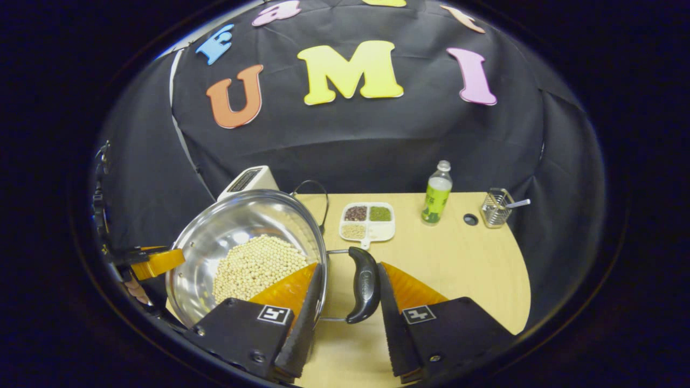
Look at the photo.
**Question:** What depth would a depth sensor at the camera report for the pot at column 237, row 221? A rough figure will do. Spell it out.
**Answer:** Twenty-five centimetres

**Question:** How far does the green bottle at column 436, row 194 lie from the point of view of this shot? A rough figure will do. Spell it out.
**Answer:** Forty centimetres

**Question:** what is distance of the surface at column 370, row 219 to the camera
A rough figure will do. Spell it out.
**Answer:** Fifty-two centimetres

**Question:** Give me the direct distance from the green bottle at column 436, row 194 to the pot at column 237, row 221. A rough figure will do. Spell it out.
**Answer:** Forty-four centimetres

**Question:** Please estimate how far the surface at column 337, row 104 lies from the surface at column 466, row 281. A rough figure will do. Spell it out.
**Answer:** Seventy-four centimetres

